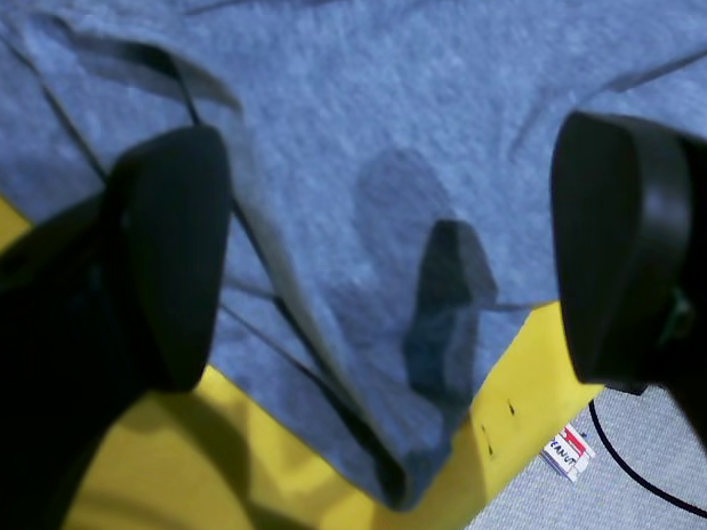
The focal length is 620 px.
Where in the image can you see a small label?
(569,450)

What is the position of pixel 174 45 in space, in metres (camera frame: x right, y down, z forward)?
(-0.040, -0.049, 0.139)

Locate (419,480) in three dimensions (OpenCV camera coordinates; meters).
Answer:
(0.020, 0.062, 0.184)

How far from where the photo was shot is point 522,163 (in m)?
0.199

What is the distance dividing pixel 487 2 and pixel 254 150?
0.350ft

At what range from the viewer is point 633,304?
8.0 cm

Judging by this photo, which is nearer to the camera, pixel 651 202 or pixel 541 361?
pixel 651 202

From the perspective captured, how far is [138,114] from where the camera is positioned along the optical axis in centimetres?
16.1

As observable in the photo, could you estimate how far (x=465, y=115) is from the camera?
198 millimetres

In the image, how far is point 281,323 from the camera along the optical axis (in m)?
0.179

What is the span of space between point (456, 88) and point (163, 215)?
134mm

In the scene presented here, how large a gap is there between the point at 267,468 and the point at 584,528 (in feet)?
4.215

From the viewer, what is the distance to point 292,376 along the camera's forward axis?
0.184 metres

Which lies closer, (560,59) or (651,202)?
(651,202)

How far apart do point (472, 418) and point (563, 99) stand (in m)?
0.110

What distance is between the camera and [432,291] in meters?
0.192

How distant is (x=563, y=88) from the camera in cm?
20.5
